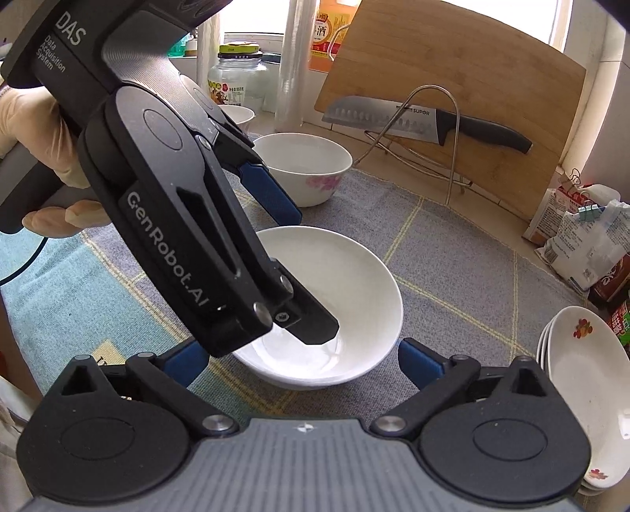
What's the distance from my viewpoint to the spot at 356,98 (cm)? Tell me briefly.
Around 36.4 centimeters.

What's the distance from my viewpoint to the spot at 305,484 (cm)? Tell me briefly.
Around 3.9 centimeters.

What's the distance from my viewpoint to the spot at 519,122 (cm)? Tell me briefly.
Around 26.5 centimeters.

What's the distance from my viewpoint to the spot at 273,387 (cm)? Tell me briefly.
Around 17.0 centimeters.

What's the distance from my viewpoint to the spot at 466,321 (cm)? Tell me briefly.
Around 22.4 centimeters.

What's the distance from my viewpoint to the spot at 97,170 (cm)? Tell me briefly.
Around 6.2 centimeters.

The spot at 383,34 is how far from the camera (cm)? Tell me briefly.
32.3 centimeters from the camera.

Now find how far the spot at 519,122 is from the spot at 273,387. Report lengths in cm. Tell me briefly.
Roughly 39.3 centimeters in a straight line.

